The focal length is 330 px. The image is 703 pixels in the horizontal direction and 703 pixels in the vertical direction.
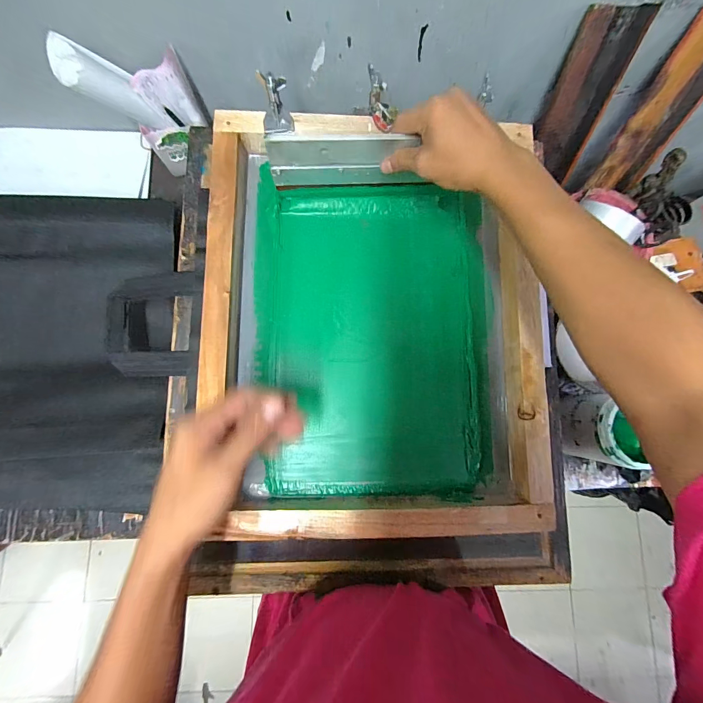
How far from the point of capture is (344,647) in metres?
0.258

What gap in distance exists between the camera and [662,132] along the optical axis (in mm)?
521

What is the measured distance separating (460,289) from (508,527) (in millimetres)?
294

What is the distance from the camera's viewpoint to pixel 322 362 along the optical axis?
0.417m

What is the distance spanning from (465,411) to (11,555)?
5.712 ft

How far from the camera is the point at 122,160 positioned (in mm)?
590

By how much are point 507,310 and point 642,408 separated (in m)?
0.219

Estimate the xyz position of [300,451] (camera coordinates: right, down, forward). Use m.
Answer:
(-0.063, 0.123, 0.406)

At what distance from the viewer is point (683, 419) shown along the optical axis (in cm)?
21.1

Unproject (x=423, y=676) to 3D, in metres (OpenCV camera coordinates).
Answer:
(0.046, 0.206, 0.209)

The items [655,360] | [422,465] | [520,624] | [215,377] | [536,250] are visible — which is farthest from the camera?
[520,624]

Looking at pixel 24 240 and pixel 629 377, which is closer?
pixel 629 377

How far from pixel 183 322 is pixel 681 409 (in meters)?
0.480

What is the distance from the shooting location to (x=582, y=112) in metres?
0.488

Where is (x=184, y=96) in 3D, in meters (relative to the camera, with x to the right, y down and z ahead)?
(-0.245, -0.375, 0.485)

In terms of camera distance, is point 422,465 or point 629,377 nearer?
point 629,377

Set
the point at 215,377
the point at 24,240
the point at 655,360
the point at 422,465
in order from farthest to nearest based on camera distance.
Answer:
the point at 24,240 → the point at 422,465 → the point at 215,377 → the point at 655,360

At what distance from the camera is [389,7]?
1.357 ft

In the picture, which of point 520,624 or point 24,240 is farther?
point 520,624

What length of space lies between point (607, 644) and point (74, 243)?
0.955 m

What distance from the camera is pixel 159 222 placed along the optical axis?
1.609 ft

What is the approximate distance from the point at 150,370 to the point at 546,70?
0.720m

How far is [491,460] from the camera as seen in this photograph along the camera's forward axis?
41.5 cm
